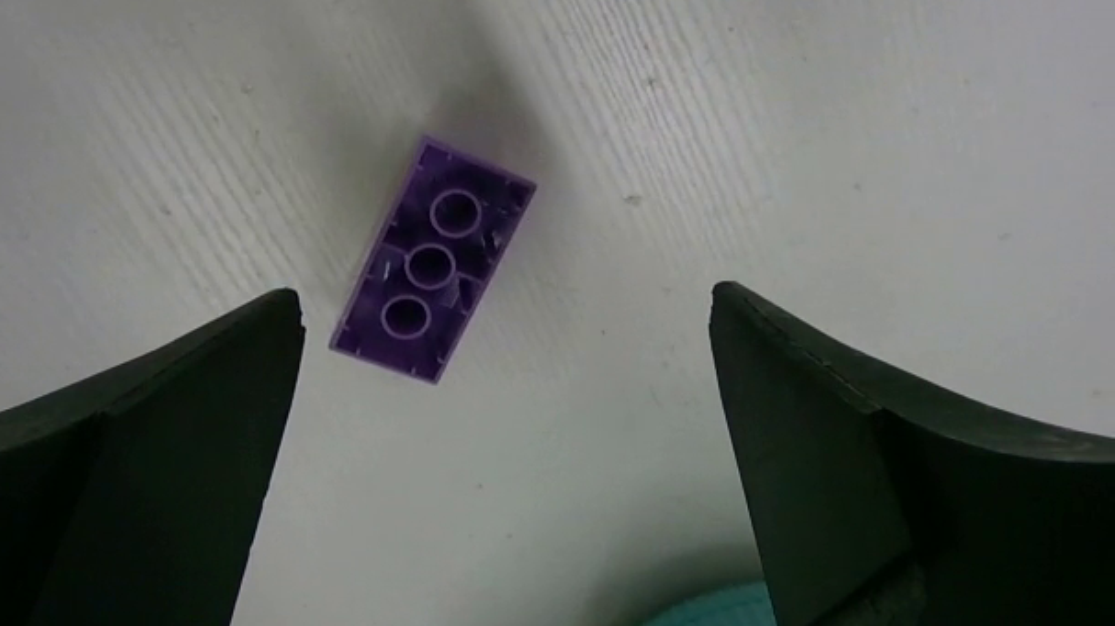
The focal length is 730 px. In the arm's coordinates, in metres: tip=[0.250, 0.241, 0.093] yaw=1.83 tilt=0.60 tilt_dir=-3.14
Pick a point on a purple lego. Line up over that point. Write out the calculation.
Purple lego: at (432, 257)
Spot straight below the gripper: (483, 236)
Offset right in the image ≈ -0.014 m
Offset up in the image ≈ -0.007 m
Image right, in the arm's axes = (cos(yaw), sin(yaw)) = (cos(1.83), sin(1.83)) = (-0.256, 0.967)
Image up, in the arm's axes = (-sin(yaw), cos(yaw)) = (-0.967, -0.256)
Move = offset right × image right + offset up × image up = -0.014 × (-0.256, 0.967) + (-0.007) × (-0.967, -0.256) = (0.010, -0.012) m
Goal = tip + move = (0.250, 0.241) + (0.010, -0.012) = (0.260, 0.229) m
Length of the move = √(0.010² + (-0.012)²) = 0.016 m
Lined up before moving (within 0.02 m)? 0.016 < 0.02, so yes
